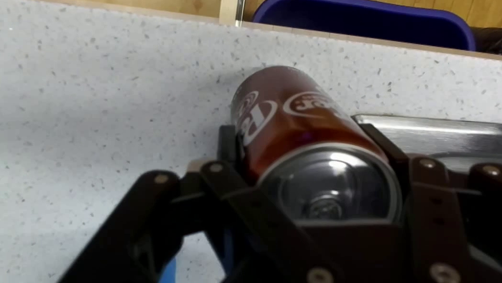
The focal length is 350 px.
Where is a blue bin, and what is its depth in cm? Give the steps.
Position in the image: (298, 8)
Edges: (261, 3), (471, 32)
Size in pixels = sqrt((471 - 261)**2 + (32 - 3)**2) = 212 px
True size ~ 36.1 cm
Distance = focal length * true size / size in pixels = 350 * 36.1 / 212 = 59.6 cm
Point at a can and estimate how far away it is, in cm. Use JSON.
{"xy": [316, 162], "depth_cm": 12.2}
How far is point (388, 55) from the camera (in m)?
0.218
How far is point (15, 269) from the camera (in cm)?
25.5
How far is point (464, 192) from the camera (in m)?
0.116
